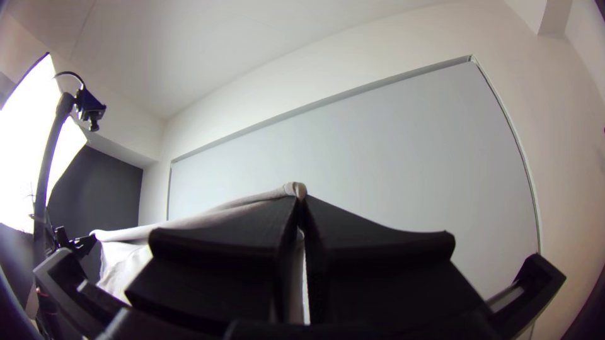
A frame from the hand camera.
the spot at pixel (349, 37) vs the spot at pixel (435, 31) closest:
the spot at pixel (435, 31)
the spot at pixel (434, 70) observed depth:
70.8 centimetres
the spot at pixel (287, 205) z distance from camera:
8.2 centimetres
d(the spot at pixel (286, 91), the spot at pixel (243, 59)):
37.2 centimetres
